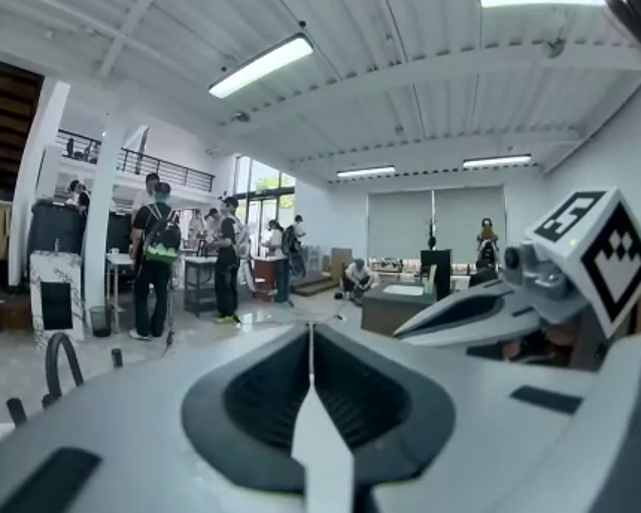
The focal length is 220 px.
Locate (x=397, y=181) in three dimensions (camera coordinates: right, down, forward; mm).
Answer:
(1753, -1658, 4743)

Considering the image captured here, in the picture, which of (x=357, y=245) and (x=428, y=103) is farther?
(x=357, y=245)

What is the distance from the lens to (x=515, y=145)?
103.58 inches

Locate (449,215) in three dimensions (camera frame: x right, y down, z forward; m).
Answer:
(2.842, -0.821, 4.530)

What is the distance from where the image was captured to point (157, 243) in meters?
1.758

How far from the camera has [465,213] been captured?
14.377 ft

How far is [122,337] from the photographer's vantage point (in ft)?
5.864

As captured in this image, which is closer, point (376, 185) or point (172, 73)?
point (172, 73)

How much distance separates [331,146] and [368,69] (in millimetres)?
1980

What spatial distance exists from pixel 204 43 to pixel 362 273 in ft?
14.157

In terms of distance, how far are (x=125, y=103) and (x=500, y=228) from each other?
669.3cm

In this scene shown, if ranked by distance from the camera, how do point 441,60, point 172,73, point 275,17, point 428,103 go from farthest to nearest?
point 428,103
point 172,73
point 441,60
point 275,17

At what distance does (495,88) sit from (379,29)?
1.595 meters

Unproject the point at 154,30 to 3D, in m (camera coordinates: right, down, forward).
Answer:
(-1.442, -1.866, 1.033)

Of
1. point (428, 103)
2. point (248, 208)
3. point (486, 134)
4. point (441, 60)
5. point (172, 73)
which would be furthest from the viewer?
point (248, 208)

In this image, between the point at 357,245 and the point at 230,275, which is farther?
the point at 357,245

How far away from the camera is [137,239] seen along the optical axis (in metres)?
1.835

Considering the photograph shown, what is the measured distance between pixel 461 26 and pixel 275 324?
3.636 metres

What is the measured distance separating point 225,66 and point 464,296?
263.9cm

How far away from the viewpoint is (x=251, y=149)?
3.500 meters

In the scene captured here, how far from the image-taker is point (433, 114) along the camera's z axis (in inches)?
96.03

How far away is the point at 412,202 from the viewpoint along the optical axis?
15.629ft

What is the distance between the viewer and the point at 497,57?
1182mm
